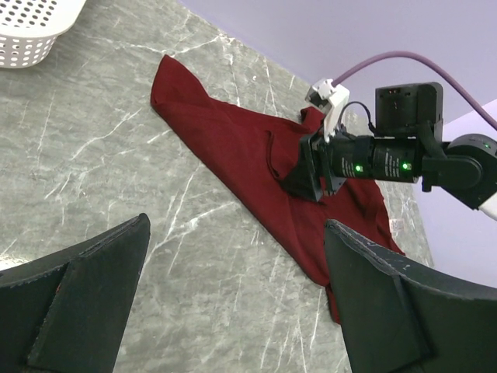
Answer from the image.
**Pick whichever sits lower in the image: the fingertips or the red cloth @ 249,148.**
In the image, the fingertips appear lower than the red cloth @ 249,148.

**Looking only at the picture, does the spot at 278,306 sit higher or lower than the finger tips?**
In the picture, the spot at 278,306 appears lower than the finger tips.

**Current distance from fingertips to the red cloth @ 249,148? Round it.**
It measures 0.40 metres.

